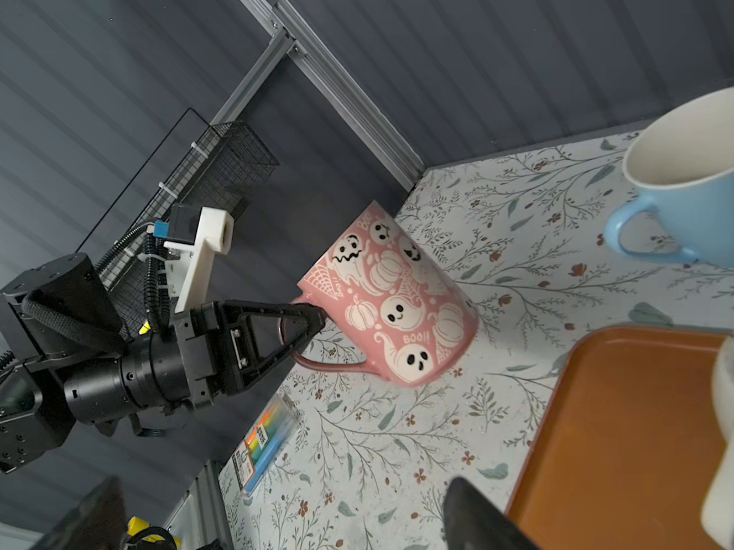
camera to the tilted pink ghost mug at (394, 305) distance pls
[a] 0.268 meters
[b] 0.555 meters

a

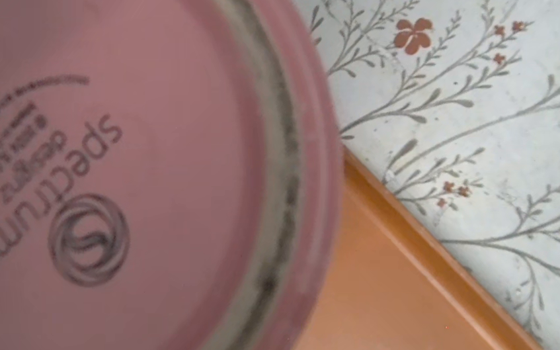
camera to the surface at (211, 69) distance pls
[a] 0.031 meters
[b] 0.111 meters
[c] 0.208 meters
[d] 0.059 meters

d

